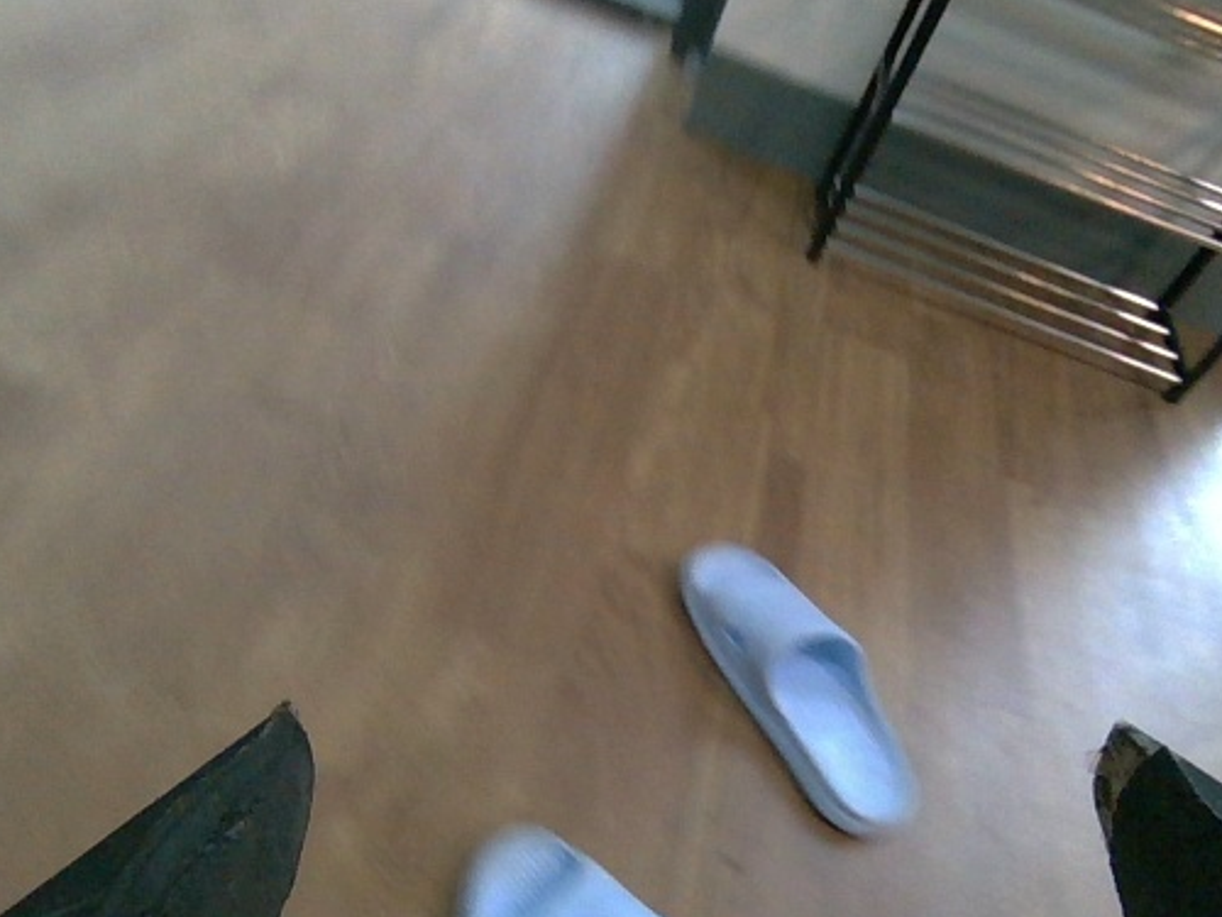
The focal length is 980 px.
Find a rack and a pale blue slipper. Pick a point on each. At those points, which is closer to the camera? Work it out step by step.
Rack: pixel (1120, 331), depth ≈ 124.1 cm
Pale blue slipper: pixel (795, 668), depth ≈ 72.6 cm
Depths: 72.6 < 124.1
Closer to the camera: pale blue slipper
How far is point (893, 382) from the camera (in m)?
1.060
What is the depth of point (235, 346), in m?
0.827
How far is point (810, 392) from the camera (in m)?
1.008
